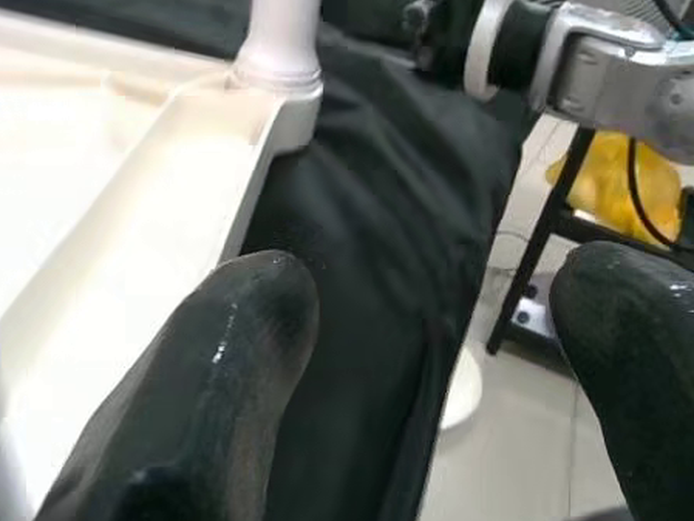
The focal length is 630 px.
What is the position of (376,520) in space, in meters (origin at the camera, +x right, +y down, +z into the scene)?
(0.009, 0.075, 0.184)

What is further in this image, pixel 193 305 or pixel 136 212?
pixel 136 212

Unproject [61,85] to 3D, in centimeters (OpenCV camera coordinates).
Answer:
(-14.7, -9.0, 33.0)

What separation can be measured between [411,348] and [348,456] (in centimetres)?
5.9

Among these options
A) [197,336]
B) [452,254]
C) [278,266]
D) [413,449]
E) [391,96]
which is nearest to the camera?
[197,336]

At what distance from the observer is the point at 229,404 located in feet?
0.21

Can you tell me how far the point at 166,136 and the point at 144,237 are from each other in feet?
0.26

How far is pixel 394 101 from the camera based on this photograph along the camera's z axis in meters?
0.43

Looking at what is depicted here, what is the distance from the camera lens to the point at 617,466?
0.264 ft

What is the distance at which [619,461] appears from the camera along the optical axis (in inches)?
3.14

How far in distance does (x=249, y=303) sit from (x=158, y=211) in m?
0.19

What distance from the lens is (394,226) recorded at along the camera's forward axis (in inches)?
12.19

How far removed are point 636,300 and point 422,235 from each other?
234 millimetres

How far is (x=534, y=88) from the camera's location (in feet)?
1.08

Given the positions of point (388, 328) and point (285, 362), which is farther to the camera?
point (388, 328)

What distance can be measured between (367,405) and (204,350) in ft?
0.51

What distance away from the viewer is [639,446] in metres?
0.07

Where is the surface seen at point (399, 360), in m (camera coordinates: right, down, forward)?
(0.020, 0.037, 0.237)

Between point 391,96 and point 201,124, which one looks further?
point 391,96

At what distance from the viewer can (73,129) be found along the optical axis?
30.6 cm

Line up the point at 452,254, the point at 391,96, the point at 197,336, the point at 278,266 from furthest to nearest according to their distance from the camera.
the point at 391,96
the point at 452,254
the point at 278,266
the point at 197,336

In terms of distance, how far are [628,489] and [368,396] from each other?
5.68 inches

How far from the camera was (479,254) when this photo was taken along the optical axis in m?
0.32
